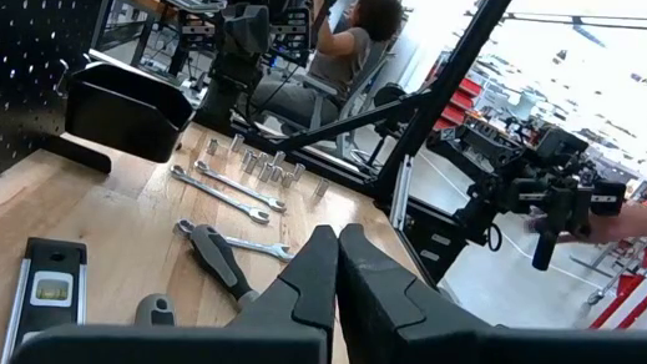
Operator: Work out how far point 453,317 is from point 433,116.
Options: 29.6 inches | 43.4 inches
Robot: 29.6 inches
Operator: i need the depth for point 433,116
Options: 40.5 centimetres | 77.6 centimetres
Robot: 77.6 centimetres
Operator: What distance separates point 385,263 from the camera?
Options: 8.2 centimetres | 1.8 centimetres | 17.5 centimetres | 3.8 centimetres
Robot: 8.2 centimetres
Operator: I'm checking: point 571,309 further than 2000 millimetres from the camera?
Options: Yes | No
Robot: Yes
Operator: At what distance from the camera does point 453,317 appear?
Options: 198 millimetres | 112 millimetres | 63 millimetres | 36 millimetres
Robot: 63 millimetres
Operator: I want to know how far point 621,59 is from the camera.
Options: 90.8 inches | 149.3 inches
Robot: 149.3 inches
